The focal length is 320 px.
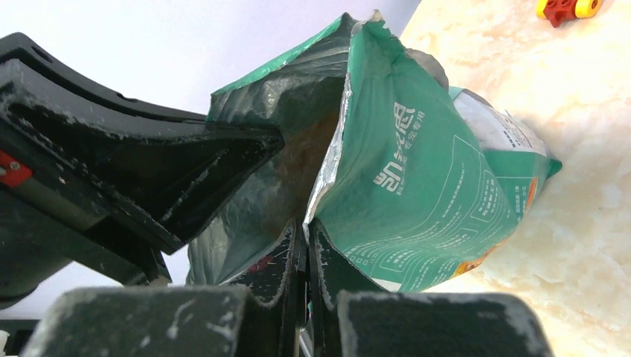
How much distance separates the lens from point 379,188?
13.9 centimetres

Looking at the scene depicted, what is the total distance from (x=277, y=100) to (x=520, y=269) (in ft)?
1.139

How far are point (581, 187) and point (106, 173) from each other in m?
0.423

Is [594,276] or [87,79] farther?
[594,276]

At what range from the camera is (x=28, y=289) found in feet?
0.417

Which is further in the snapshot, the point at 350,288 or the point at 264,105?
the point at 264,105

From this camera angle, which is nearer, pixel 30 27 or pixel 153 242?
pixel 153 242

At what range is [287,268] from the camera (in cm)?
8.9

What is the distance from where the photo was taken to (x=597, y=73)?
1.182 ft

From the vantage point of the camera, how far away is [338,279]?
0.264 ft

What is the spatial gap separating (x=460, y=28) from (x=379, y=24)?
511 millimetres

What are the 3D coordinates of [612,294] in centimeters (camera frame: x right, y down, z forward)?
(27.5, 10.5, 29.6)

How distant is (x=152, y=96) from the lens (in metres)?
0.573

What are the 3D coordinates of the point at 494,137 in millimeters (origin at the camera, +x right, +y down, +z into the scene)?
(123, -30, 220)

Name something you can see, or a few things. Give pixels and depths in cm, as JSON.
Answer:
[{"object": "pouch", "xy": [431, 178], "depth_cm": 15.5}]

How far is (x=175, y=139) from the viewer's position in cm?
13.7

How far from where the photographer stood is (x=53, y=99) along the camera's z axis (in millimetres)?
101

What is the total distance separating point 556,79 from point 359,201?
400 mm
